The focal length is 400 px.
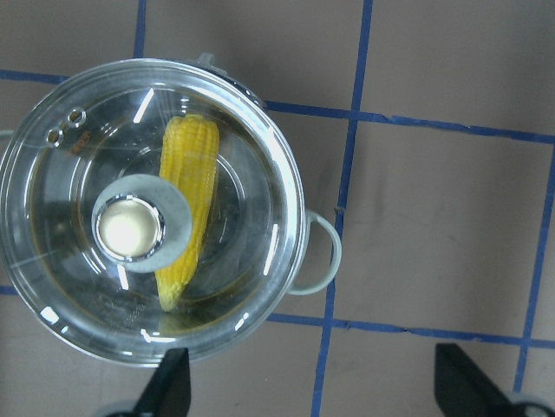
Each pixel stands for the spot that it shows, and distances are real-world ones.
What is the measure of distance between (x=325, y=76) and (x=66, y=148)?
27.2 cm

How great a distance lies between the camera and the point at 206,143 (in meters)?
0.358

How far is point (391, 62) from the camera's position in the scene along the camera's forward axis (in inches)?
17.60

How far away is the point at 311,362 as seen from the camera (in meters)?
0.464

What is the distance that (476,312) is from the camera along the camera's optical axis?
467 millimetres

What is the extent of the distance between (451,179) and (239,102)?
27.1 centimetres

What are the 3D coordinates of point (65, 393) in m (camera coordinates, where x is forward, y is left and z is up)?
(0.454, 0.242, -0.208)

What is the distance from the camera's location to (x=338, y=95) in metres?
0.448

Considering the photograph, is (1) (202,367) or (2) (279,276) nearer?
(2) (279,276)

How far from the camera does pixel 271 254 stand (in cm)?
34.2

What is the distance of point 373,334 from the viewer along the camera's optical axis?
465mm

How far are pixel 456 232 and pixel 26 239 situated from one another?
0.431 meters

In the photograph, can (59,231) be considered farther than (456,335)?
No

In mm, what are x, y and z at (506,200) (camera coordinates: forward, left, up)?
(460, -260, 11)

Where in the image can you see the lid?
(252, 261)

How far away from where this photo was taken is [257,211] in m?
0.393

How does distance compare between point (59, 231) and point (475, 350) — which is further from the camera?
point (475, 350)

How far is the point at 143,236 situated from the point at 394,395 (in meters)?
0.366
